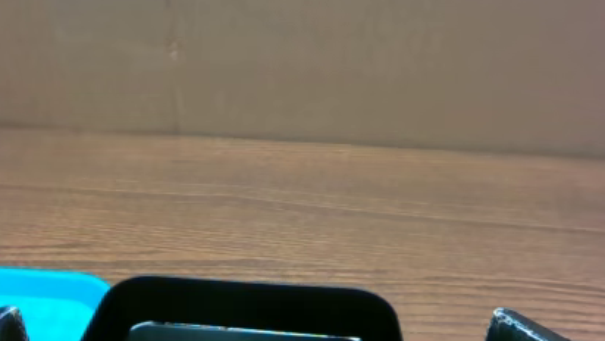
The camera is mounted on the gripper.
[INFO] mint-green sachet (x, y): No mint-green sachet in view
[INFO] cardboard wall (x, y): x=257, y=12
